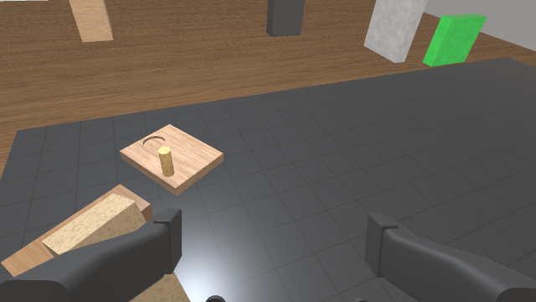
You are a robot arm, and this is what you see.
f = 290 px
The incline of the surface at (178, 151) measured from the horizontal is 0°.
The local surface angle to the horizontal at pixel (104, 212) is 20°.
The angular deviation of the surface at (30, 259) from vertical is 90°.
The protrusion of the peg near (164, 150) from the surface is 4.8cm.
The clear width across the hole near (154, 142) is 3.8cm.
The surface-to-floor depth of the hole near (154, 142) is 0.5cm.
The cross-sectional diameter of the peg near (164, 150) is 1.8cm.
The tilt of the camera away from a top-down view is 51°.
